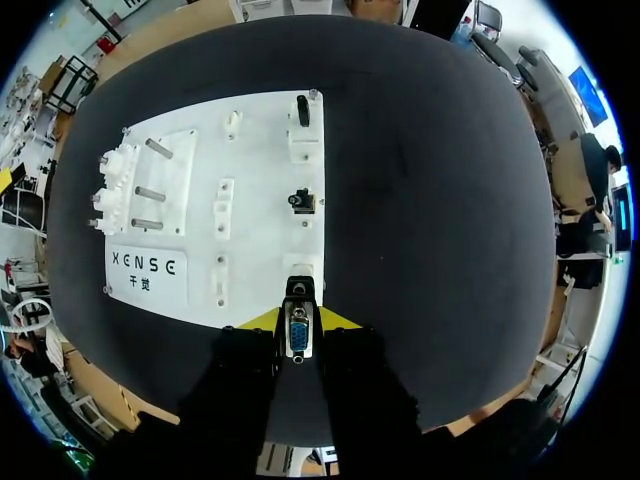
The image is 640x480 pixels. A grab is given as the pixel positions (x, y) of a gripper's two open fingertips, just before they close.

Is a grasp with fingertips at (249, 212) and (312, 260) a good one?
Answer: No

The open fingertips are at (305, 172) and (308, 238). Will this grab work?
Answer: Yes

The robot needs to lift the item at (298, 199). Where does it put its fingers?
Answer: [[279, 209], [327, 199]]

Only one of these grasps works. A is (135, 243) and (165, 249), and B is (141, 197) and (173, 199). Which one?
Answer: B

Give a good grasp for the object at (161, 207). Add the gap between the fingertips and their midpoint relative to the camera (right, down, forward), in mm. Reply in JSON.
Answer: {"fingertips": [[133, 195], [163, 247]], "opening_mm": 80, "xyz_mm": [-168, -15, 172]}

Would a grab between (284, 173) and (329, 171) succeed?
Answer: No

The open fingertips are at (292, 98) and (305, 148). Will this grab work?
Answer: Yes

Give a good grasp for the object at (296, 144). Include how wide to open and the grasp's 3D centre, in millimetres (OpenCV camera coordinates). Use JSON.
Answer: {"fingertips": [[282, 120], [325, 121]], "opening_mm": 38, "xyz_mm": [-4, -100, 167]}

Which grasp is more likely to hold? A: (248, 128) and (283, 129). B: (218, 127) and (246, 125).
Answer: B

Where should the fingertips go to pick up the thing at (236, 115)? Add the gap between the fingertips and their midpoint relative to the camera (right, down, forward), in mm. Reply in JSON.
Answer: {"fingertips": [[217, 126], [248, 125]], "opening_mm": 37, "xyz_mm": [-80, -114, 192]}

